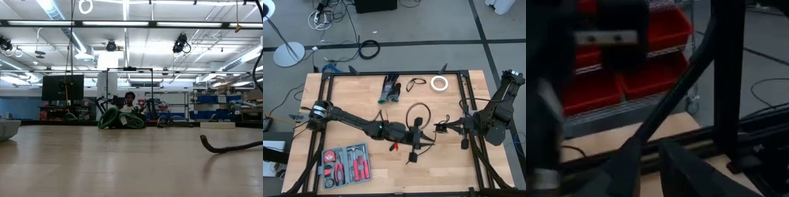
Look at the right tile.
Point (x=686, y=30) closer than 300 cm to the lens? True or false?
True.
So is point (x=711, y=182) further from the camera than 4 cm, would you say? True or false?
True.
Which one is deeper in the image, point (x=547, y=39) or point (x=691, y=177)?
point (x=547, y=39)
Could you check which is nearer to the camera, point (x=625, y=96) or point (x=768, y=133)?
point (x=768, y=133)
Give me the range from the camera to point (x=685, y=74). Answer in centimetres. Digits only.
42.6
